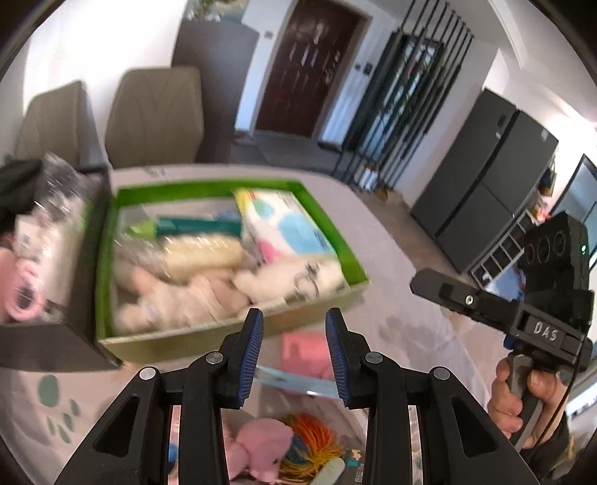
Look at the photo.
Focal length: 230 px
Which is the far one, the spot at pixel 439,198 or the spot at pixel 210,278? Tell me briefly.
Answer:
Farther: the spot at pixel 439,198
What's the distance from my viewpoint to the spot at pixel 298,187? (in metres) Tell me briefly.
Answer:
Maybe 0.343 meters.
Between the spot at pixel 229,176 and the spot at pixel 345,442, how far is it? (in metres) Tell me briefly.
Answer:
Around 0.452 meters, point to point.
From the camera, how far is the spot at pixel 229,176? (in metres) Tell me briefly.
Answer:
0.413 meters from the camera.
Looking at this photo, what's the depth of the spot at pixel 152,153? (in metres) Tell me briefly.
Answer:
Somewhere near 0.765 meters.
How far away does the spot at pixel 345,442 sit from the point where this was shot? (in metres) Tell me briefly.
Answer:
Maybe 0.163 meters.
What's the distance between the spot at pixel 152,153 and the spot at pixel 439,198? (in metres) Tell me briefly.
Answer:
Roughly 2.314 meters in a straight line.
